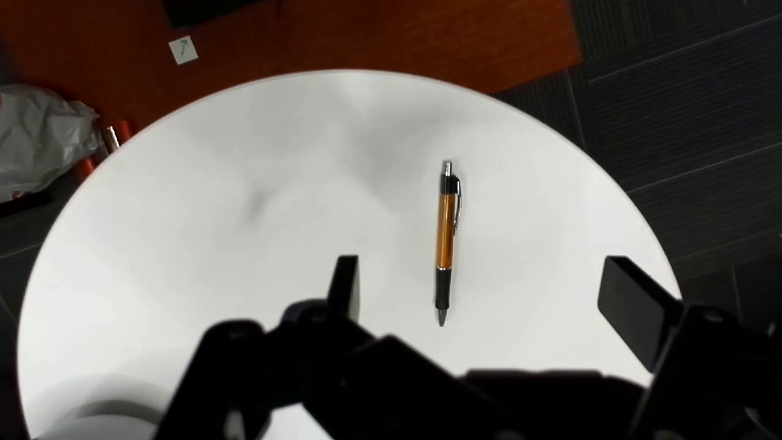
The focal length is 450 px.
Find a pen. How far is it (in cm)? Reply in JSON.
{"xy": [446, 234], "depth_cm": 37.9}
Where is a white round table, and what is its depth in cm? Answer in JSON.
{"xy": [201, 275], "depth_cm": 37.2}
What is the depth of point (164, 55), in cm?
103.0
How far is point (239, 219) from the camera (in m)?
0.361
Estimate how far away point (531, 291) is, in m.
0.401
